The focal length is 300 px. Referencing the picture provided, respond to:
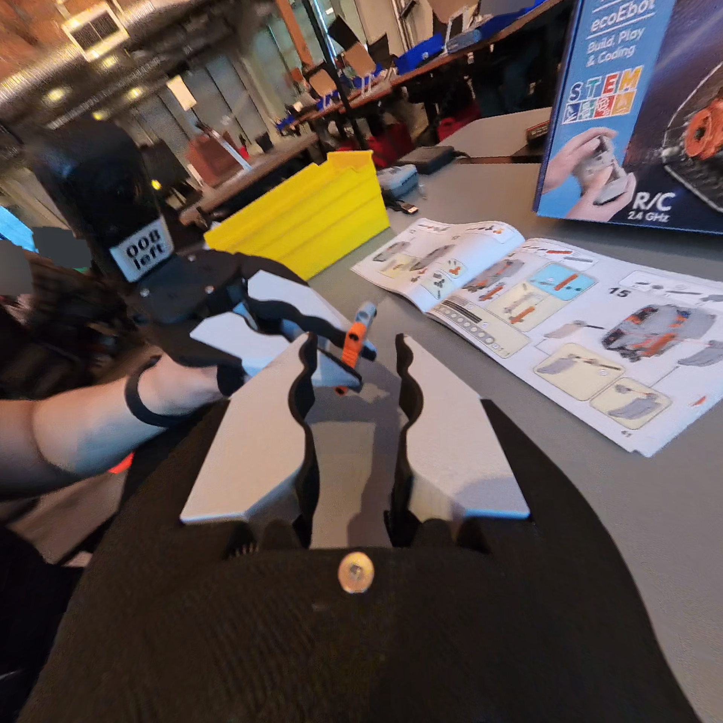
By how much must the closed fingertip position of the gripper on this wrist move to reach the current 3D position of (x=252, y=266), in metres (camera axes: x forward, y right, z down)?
(0.060, -0.075, -0.054)

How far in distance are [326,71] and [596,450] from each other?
16.309 ft

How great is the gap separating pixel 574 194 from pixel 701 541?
0.244 m

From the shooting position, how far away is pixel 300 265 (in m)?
0.451

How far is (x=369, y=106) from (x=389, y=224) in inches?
132.60

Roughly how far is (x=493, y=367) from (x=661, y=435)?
0.302ft

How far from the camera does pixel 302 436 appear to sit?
0.264 ft

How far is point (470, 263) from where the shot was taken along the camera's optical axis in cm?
29.6

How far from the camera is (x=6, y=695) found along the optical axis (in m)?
0.165

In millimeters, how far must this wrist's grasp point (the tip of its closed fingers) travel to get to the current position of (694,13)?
257

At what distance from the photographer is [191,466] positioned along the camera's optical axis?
0.238 ft

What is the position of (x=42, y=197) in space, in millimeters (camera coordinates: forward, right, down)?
(4687, -4926, -2540)

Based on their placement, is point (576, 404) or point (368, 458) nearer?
point (576, 404)

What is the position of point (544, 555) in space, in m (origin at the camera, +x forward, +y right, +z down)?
(0.056, 0.034, 0.036)

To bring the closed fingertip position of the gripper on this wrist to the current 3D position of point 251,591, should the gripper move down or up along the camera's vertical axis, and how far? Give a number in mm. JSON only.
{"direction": "down", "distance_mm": 50}

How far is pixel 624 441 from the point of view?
153 millimetres

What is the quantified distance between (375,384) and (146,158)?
656.6 centimetres

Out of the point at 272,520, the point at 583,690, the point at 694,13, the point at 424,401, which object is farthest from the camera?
the point at 694,13

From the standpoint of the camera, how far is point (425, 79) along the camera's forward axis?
7.231 ft

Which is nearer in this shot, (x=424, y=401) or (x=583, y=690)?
(x=583, y=690)

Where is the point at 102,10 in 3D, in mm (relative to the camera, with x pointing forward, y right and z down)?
(4021, -3437, -4655)

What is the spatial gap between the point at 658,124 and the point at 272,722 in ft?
1.043

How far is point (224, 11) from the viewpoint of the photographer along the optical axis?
15.957ft

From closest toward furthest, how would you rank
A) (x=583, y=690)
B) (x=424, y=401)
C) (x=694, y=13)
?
(x=583, y=690) < (x=424, y=401) < (x=694, y=13)

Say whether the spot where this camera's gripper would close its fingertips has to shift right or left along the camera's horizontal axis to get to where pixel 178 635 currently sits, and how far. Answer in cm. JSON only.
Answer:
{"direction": "left", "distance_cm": 2.5}

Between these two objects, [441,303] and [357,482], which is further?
[441,303]

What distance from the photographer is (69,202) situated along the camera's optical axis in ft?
0.461
